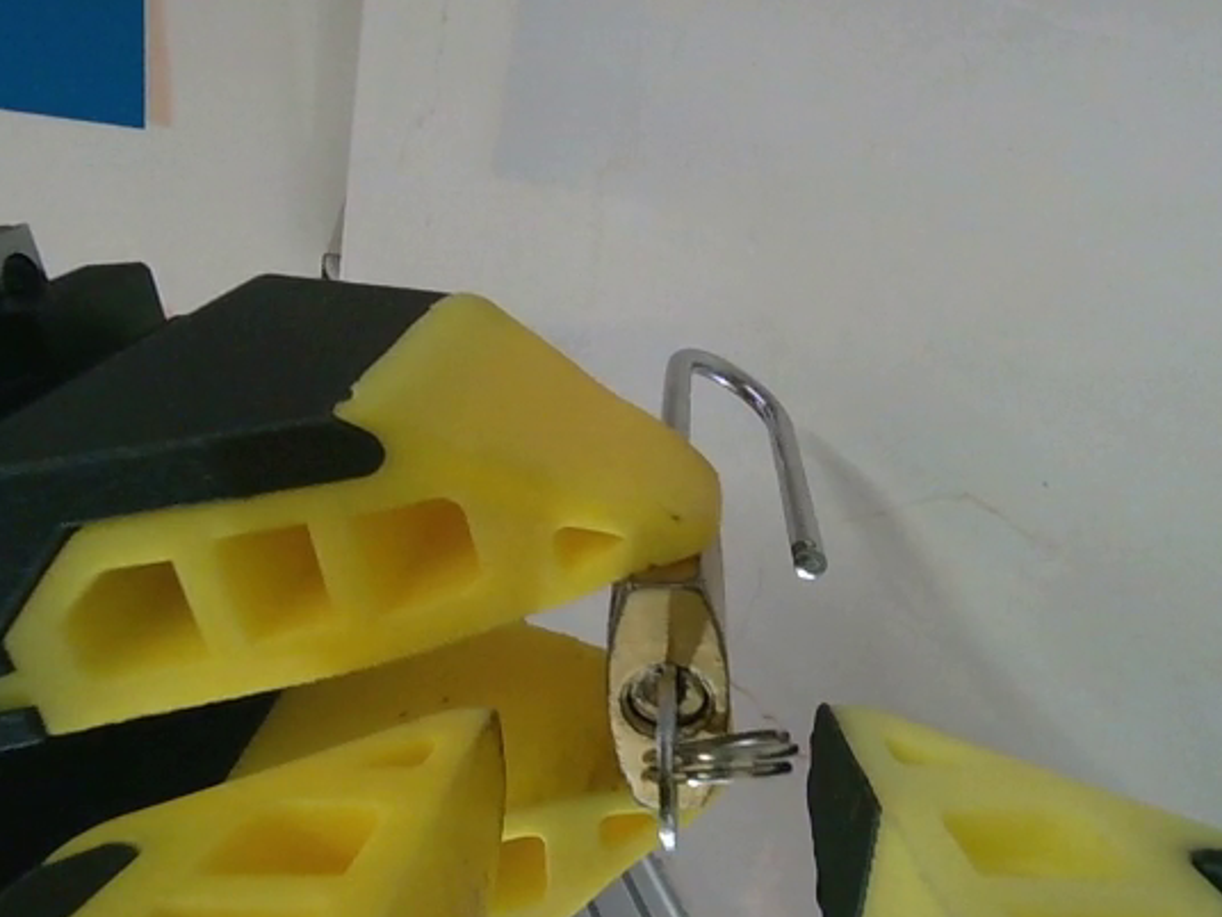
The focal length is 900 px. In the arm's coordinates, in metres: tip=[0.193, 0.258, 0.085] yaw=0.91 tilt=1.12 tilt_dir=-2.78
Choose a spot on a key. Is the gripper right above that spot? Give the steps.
Key: pixel (664, 763)
Going straight down, the gripper lands at: (660, 751)
Error right in the image: about 0.001 m
Error up in the image: about 0.000 m
Image right, in the arm's axes = (cos(yaw), sin(yaw)) = (cos(0.91), sin(0.91)) = (0.614, 0.790)
Image up, in the arm's axes = (-sin(yaw), cos(yaw)) = (-0.790, 0.614)
Move = error right * image right + error up * image up = 0.001 * (0.614, 0.790) + 0.000 * (-0.790, 0.614) = (0.001, 0.001) m
New position = tip + move = (0.193, 0.258) + (0.001, 0.001) = (0.194, 0.259) m
Length of the move = sqrt(0.001^2 + 0.001^2) = 0.001 m
Lined up (within 0.02 m)? 0.001 < 0.02, so yes
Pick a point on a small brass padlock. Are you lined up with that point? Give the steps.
Small brass padlock: pixel (671, 648)
Going straight down, the gripper lands at: (660, 751)
Error right in the image: about 0.005 m
Error up in the image: about 0.011 m
Image right, in the arm's axes = (cos(yaw), sin(yaw)) = (cos(0.91), sin(0.91)) = (0.614, 0.790)
Image up, in the arm's axes = (-sin(yaw), cos(yaw)) = (-0.790, 0.614)
Move = error right * image right + error up * image up = 0.005 * (0.614, 0.790) + 0.011 * (-0.790, 0.614) = (-0.006, 0.011) m
New position = tip + move = (0.193, 0.258) + (-0.006, 0.011) = (0.187, 0.269) m
Length of the move = sqrt((-0.006)^2 + 0.011^2) = 0.013 m
Lined up (within 0.02 m)? 0.013 < 0.02, so yes
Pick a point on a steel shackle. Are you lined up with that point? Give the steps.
Steel shackle: pixel (755, 443)
Going straight down, the gripper lands at: (660, 751)
Error right in the image: about -0.088 m (as if seen from straight overhead; perspective puts the point's pixel right of the landing spot)
Error up in the image: about 0.033 m
Image right, in the arm's axes = (cos(yaw), sin(yaw)) = (cos(0.91), sin(0.91)) = (0.614, 0.790)
Image up, in the arm's axes = (-sin(yaw), cos(yaw)) = (-0.790, 0.614)
Move = error right * image right + error up * image up = -0.088 * (0.614, 0.790) + 0.033 * (-0.790, 0.614) = (-0.080, -0.049) m
New position = tip + move = (0.193, 0.258) + (-0.080, -0.049) = (0.113, 0.209) m
Length of the move = sqrt((-0.080)^2 + (-0.049)^2) = 0.094 m
Lined up (within 0.02 m)? 0.094 >= 0.02, so no
